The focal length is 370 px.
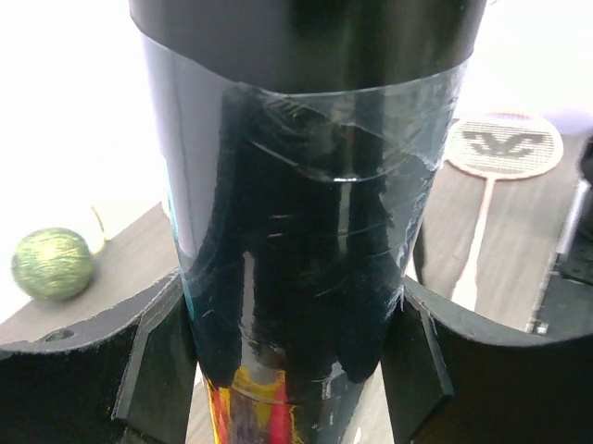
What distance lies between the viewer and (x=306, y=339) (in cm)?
9.0

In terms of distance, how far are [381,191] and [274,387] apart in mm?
64

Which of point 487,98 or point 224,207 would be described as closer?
point 224,207

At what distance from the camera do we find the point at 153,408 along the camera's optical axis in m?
0.088

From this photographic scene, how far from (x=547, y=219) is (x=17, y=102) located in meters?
0.837

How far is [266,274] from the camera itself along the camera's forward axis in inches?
3.12

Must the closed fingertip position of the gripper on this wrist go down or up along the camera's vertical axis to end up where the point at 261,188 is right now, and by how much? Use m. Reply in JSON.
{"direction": "up", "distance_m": 0.025}

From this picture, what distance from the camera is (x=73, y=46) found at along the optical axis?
0.594 metres

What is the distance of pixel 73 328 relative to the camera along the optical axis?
80 millimetres

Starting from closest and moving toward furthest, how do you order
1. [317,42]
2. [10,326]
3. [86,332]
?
[317,42], [86,332], [10,326]

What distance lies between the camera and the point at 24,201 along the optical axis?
23.79 inches

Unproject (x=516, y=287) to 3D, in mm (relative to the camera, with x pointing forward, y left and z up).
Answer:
(480, -292, -84)

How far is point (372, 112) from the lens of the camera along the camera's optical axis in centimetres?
6.1

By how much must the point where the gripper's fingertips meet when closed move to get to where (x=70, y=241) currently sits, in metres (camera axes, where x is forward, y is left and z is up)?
(0.428, 0.360, -0.010)

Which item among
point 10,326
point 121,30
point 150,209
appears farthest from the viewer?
point 150,209

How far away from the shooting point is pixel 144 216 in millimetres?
749

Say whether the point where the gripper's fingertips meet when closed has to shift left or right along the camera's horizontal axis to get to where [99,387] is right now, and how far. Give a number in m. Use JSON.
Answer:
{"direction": "left", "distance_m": 0.031}

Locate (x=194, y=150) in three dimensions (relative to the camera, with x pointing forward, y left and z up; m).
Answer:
(0.069, 0.020, 0.014)

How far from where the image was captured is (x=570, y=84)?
26.56 inches

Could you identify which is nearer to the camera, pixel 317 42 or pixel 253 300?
pixel 317 42

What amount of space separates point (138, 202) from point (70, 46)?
30.7 centimetres

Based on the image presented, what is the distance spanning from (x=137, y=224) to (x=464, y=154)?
2.169 feet

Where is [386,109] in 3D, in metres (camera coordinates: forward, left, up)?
(0.061, -0.015, 0.019)

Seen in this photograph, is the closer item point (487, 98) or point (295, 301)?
point (295, 301)

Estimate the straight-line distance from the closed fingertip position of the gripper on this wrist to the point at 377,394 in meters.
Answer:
0.336

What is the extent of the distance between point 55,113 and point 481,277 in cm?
71.7

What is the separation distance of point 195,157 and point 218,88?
0.59 inches
